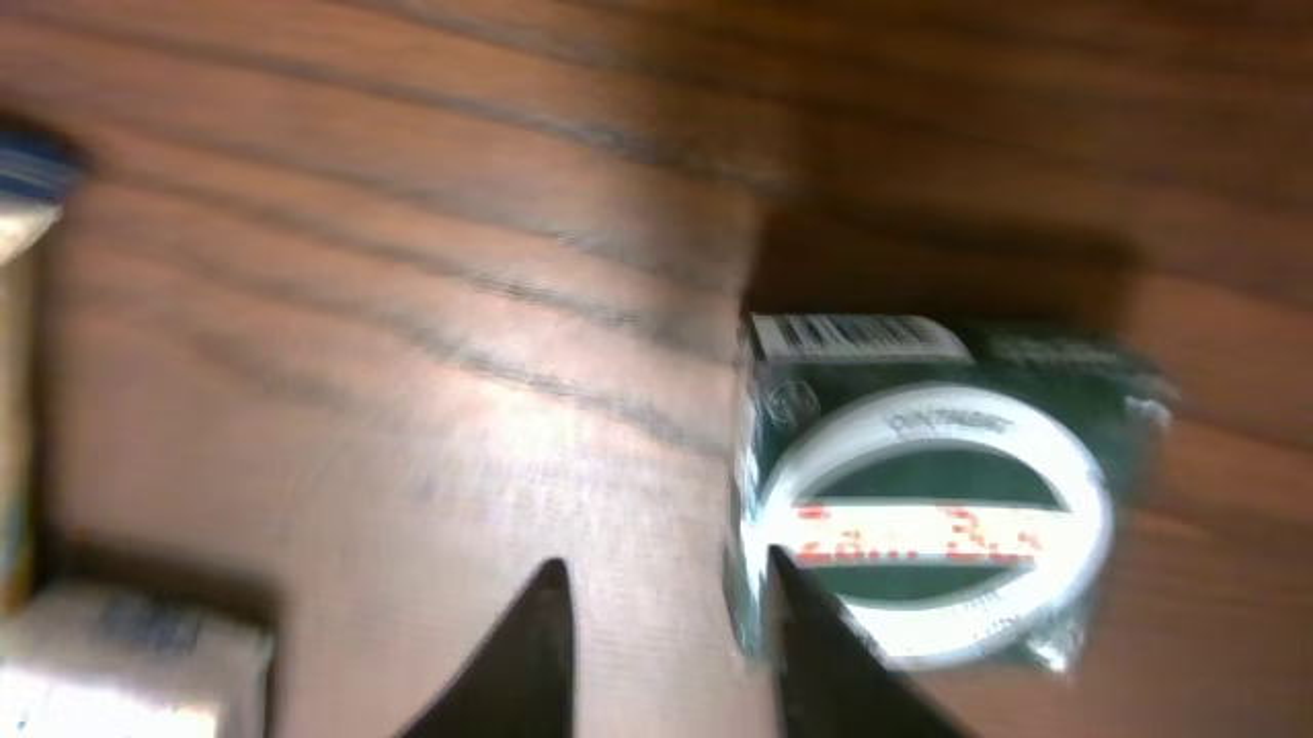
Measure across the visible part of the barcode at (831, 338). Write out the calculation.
Actual span ≈ 3.3 cm
Edge pixels: (758, 338), (957, 338)
Span in the image = 957 - 758 = 199 px
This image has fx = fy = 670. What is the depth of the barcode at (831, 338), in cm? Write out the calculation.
Depth = focal length × actual span / span in the image = 670 × 3.3 / 199 = 11.1 cm
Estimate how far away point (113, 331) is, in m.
0.133
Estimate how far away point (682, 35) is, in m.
0.105
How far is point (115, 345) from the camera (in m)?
0.134
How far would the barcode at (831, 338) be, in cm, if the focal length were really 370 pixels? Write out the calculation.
Depth = focal length × actual span / span in the image = 370 × 3.3 / 199 = 6.1 cm
